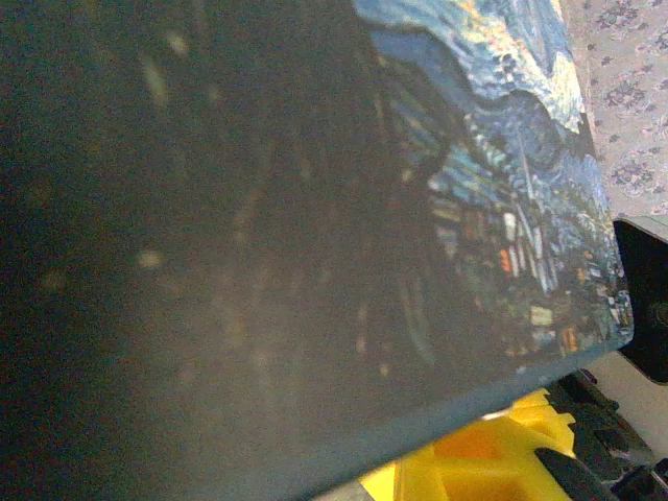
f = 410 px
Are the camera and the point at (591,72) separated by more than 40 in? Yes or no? no
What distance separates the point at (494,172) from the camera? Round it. ~6 cm
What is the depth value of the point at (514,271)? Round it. ~7 cm
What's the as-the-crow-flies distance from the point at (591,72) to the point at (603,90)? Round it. ~4 cm
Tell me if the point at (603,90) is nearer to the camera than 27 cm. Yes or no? no
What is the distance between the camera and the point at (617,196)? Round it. ~60 cm
